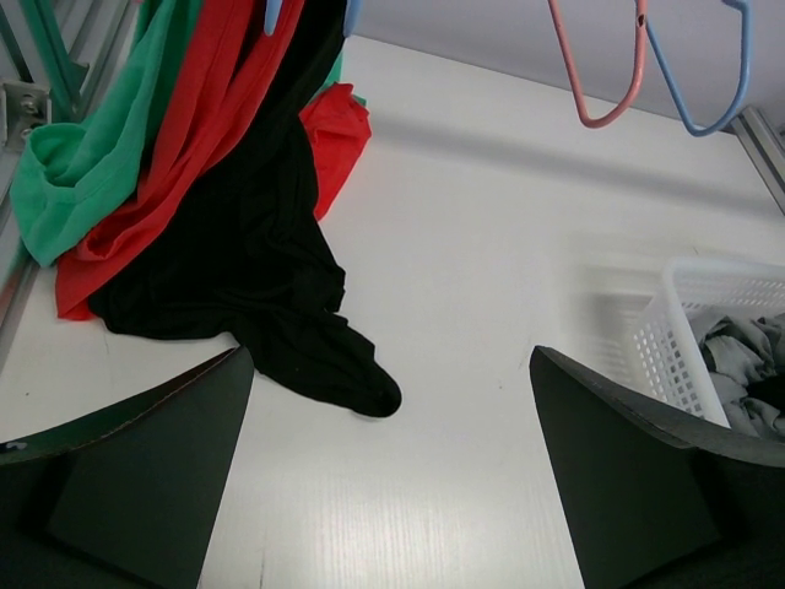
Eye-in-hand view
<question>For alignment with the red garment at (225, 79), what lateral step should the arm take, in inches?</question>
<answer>left 3.3 inches</answer>
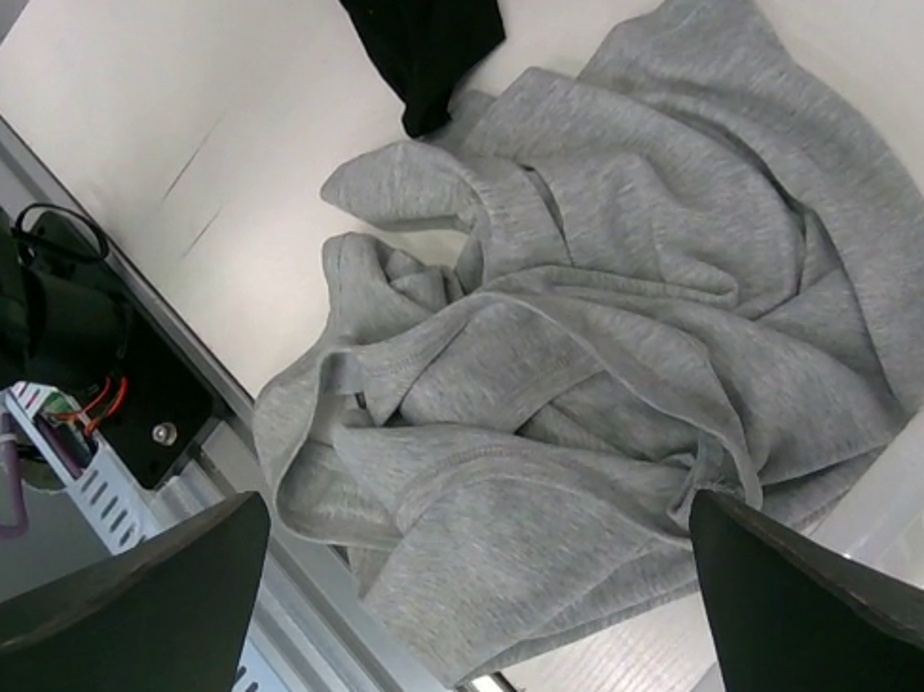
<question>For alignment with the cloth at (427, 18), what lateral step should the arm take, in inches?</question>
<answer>left 1.1 inches</answer>
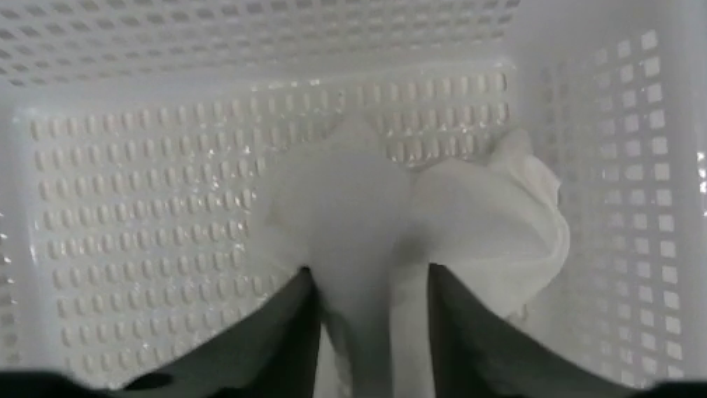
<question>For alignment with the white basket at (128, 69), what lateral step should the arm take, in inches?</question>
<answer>left 4.7 inches</answer>
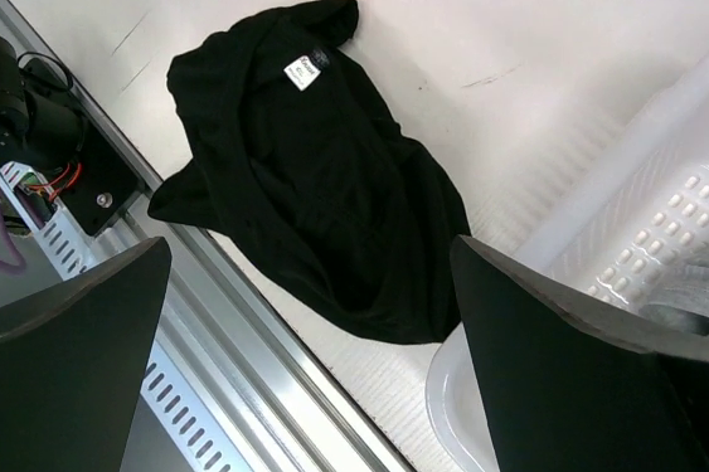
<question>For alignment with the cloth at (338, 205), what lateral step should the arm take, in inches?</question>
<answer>right 0.7 inches</answer>
